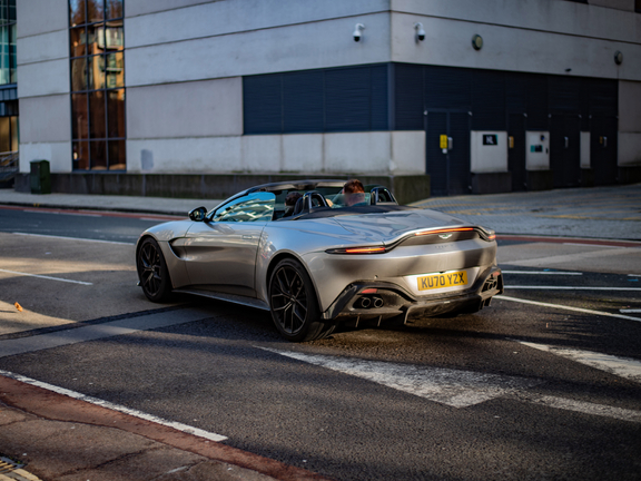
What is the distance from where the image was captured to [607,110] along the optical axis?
3011 cm

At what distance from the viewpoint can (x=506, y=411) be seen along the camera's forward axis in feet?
15.5

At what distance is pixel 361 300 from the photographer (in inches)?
240

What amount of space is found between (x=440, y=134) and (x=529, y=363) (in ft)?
62.6

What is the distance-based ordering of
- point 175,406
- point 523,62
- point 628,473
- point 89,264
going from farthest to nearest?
point 523,62 → point 89,264 → point 175,406 → point 628,473

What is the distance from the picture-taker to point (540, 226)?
1702 cm

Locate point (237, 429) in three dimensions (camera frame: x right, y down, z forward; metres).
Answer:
(-0.48, 1.08, 4.50)

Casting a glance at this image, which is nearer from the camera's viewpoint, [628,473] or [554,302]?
[628,473]

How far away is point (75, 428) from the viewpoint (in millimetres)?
4551

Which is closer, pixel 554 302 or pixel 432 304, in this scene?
pixel 432 304

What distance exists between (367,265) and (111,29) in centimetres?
2814

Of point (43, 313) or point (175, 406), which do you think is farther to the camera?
point (43, 313)

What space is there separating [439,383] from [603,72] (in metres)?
26.9

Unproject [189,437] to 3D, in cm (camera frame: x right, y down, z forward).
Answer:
(-73, 109, 437)

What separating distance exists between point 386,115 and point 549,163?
26.5ft

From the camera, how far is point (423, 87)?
77.5ft

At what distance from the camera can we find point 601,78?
2956 cm

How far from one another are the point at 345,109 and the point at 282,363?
1875cm

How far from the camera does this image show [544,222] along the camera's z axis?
58.8ft

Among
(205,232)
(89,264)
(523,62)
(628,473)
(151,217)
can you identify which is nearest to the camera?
(628,473)

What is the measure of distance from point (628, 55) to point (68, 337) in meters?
28.5

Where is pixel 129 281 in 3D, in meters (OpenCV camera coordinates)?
(-2.45, 0.52, 10.05)

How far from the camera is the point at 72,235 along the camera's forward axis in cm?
1615
